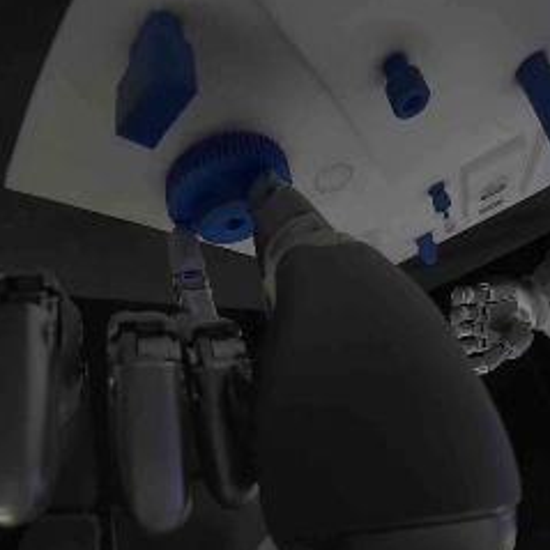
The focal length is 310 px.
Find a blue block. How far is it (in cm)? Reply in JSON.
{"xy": [155, 88], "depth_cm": 6.8}
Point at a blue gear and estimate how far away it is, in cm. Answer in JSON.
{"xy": [208, 180], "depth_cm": 13.1}
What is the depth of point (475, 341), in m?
0.365
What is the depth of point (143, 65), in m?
0.070
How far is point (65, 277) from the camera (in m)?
0.197
